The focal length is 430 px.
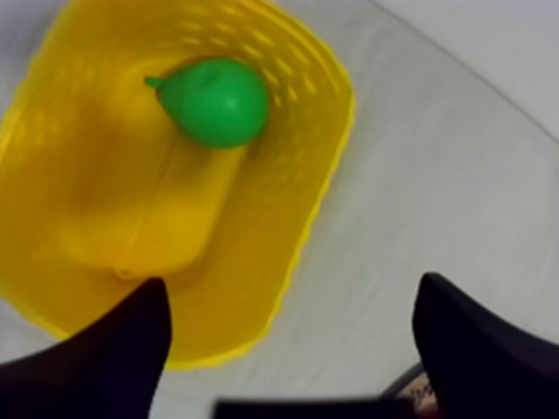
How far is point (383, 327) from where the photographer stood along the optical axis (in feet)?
1.25

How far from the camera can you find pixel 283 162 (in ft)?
0.97

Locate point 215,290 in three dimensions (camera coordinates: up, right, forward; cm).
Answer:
(-5.5, -4.3, 28.8)

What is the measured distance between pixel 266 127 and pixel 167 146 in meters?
0.08

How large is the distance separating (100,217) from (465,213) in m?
0.34

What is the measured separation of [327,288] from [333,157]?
0.17 meters

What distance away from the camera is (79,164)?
0.966 feet

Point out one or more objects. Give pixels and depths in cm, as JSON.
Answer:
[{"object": "whole pear", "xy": [212, 104], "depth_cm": 26.8}, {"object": "yellow basket", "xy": [37, 189], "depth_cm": 25.3}]

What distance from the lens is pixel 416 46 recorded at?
16.01 inches

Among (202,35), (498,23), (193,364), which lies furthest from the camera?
(498,23)

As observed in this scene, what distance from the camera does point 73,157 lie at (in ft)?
0.94

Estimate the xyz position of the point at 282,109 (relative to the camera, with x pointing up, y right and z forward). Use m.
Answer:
(0.071, 0.002, 0.304)

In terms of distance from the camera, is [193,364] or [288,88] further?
[288,88]

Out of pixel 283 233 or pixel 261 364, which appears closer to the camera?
pixel 283 233

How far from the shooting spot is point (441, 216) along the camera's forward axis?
403 mm

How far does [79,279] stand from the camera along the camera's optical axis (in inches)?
10.75

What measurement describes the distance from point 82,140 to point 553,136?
503 mm

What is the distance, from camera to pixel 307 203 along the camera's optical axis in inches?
9.97
